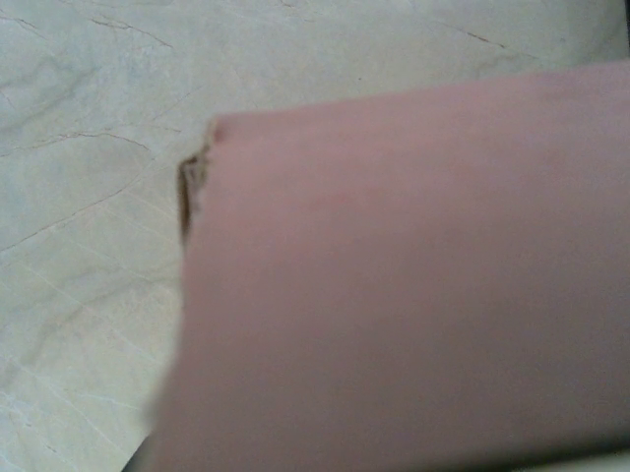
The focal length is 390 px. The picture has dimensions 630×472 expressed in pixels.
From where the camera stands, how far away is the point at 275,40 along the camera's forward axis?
186 mm

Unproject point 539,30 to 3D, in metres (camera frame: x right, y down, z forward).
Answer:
(0.101, -0.091, 0.168)

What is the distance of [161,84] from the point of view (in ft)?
0.627

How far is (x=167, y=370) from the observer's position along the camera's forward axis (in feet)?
0.550

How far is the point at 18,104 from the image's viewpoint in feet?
0.662

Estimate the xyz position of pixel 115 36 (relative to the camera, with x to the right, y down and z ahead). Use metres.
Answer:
(-0.101, -0.105, 0.200)

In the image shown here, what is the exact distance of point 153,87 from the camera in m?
0.192

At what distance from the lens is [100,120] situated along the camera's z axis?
19.3 cm

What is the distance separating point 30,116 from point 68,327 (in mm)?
113

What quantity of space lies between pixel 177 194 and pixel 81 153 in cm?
5.8

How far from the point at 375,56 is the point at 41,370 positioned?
211 mm

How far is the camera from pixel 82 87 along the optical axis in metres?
0.198

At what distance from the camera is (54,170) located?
192 mm

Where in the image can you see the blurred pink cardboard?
(413, 295)

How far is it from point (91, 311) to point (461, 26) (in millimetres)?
214

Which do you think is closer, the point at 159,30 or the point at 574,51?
the point at 574,51
